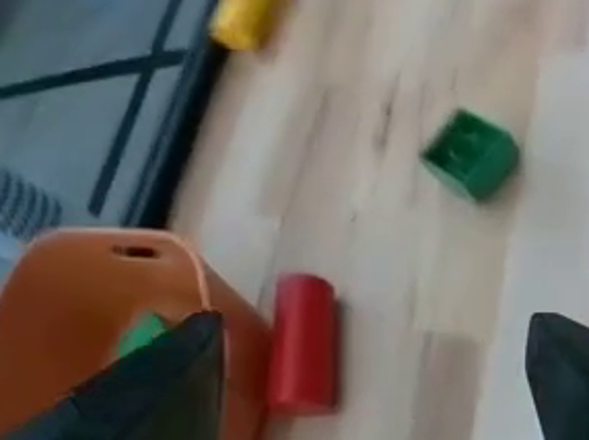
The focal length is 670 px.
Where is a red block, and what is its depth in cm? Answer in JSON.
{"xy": [301, 342], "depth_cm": 30.5}
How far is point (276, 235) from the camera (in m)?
0.377
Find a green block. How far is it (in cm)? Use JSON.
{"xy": [470, 155], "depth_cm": 30.8}
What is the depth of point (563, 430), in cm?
9.4
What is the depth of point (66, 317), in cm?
37.4
